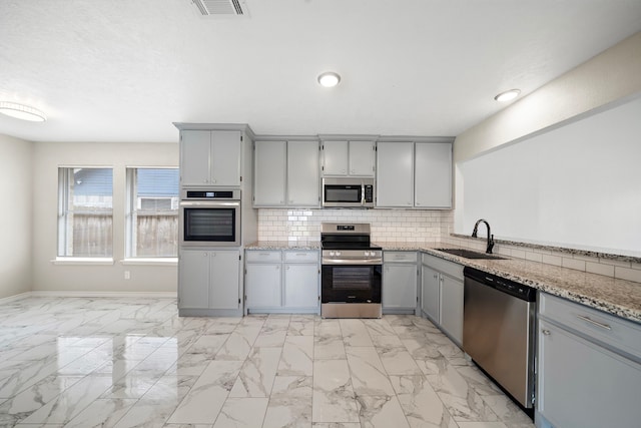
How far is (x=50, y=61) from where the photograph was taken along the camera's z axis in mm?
1927

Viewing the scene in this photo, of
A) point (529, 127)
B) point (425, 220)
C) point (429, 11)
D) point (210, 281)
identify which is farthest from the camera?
point (425, 220)

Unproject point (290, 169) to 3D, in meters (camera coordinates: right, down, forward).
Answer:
(-0.44, -0.66, 3.69)

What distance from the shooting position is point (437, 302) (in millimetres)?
2943

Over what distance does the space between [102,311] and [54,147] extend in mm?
2889

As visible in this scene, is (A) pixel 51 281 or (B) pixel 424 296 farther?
(A) pixel 51 281

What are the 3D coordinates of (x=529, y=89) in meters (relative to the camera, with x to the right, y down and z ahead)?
(1.88, -1.12, 2.22)

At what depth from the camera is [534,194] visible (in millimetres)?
3227

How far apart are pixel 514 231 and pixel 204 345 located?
4156 millimetres

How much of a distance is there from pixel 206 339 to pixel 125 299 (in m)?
2.27

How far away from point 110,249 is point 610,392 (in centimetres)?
578

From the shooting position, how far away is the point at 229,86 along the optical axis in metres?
2.30

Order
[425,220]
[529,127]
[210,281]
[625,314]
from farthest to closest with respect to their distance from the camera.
[425,220], [210,281], [529,127], [625,314]

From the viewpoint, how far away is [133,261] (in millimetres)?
4086

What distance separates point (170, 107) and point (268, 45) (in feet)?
5.51

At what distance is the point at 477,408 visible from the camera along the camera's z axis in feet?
5.72

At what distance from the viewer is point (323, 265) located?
3332mm

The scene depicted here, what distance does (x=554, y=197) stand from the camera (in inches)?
124

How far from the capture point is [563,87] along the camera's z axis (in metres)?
1.98

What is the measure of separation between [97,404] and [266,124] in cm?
307

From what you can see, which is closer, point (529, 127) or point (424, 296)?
point (529, 127)

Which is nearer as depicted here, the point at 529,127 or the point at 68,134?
the point at 529,127

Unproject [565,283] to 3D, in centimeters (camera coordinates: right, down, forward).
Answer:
(154, 44, 155)
